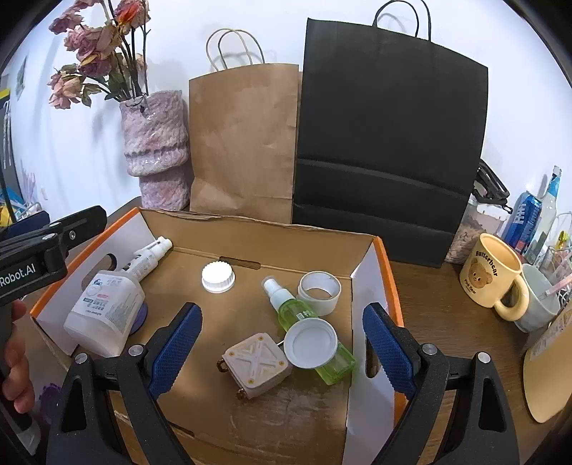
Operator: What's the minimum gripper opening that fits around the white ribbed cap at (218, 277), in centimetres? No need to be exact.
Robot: around 4 centimetres
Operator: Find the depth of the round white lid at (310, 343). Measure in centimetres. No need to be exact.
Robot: around 15 centimetres
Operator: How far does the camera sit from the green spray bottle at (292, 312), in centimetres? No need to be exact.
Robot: around 19 centimetres
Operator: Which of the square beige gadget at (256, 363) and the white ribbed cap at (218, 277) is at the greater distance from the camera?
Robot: the white ribbed cap
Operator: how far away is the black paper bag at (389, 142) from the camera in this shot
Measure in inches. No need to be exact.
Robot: around 9 inches
